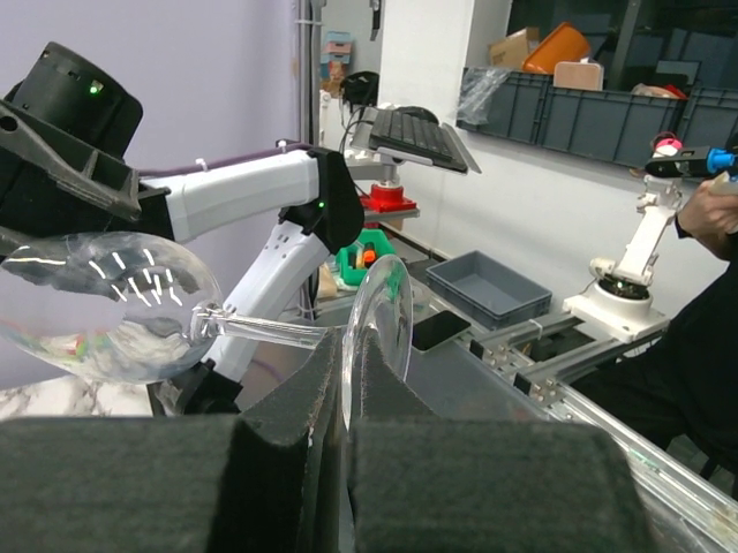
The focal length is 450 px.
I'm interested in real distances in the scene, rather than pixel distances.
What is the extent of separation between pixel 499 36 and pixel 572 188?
3.827ft

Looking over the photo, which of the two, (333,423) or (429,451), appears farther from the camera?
(333,423)

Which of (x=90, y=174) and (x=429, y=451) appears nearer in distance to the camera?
(x=429, y=451)

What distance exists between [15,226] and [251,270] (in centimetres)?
29.7

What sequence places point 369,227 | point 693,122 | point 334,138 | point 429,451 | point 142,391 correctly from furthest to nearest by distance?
point 334,138 > point 693,122 > point 369,227 > point 142,391 > point 429,451

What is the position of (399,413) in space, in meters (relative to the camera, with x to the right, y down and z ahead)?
(0.005, 0.023, 0.080)

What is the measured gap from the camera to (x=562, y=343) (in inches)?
34.77

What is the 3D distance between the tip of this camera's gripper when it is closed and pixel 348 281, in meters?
0.857

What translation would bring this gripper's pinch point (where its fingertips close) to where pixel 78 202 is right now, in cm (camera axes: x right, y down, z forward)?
(-16.6, -6.6, 11.3)

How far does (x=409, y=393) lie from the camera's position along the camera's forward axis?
0.091 metres

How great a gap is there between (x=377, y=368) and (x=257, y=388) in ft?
2.089

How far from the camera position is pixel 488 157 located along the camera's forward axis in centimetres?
276.8

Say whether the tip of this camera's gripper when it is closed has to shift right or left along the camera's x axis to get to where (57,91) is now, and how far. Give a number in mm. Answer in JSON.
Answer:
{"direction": "left", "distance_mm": 209}

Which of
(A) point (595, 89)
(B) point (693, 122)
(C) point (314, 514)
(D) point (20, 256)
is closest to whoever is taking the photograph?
(C) point (314, 514)

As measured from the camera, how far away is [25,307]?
19.3 centimetres

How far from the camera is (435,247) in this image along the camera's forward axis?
11.019ft

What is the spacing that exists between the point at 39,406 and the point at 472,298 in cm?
222.3

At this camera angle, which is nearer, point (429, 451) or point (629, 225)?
point (429, 451)

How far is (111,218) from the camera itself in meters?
0.275

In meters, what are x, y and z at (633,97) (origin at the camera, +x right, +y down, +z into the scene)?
(1.132, -0.803, 1.940)

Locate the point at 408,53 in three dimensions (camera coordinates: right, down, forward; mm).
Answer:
(249, -1589, 3122)

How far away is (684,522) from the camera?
1.776ft

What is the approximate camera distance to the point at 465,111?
105.81 inches

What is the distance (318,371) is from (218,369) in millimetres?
432

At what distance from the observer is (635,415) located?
886 millimetres

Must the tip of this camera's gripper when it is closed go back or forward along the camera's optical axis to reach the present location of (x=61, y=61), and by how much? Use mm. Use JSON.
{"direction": "forward", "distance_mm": 159}

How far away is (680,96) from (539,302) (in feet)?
3.792
